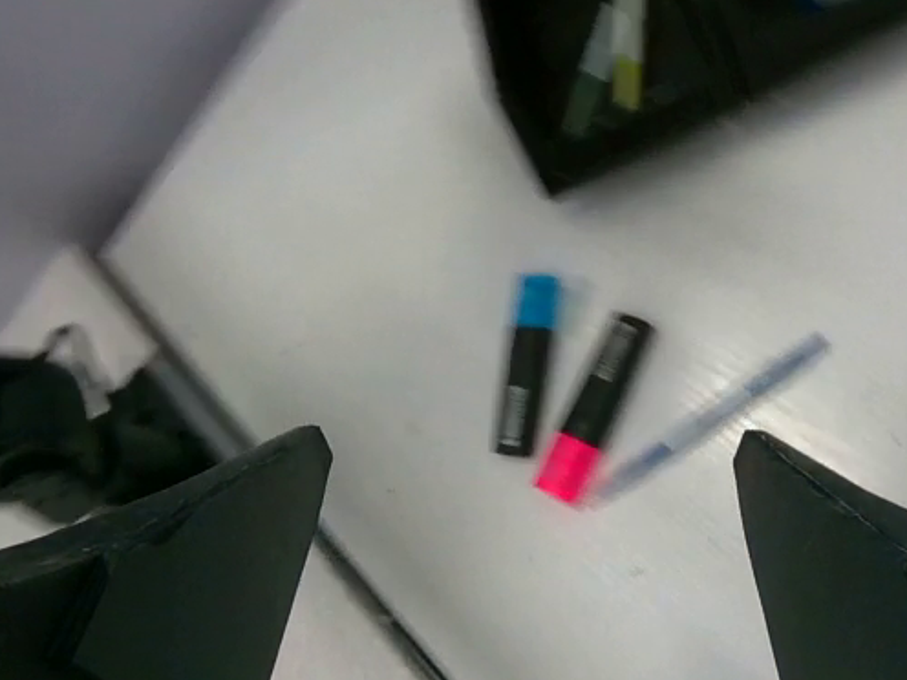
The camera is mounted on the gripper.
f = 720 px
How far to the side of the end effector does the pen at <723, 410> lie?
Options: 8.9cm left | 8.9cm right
8.9cm right
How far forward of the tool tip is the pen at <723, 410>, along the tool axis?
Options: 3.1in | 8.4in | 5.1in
5.1in
